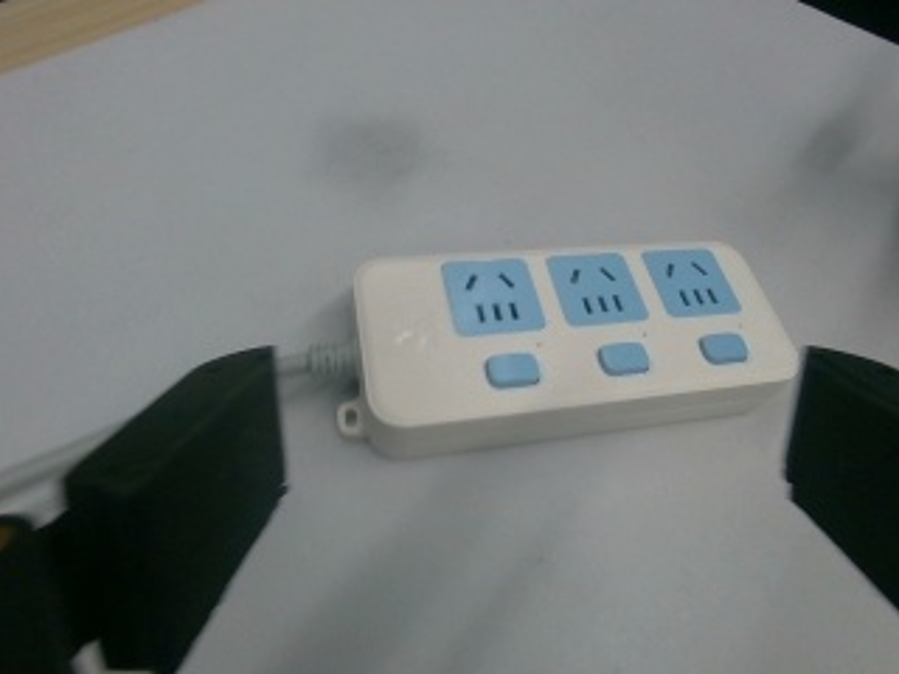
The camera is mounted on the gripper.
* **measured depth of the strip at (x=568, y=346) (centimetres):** 22.1
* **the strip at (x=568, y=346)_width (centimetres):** 7.3
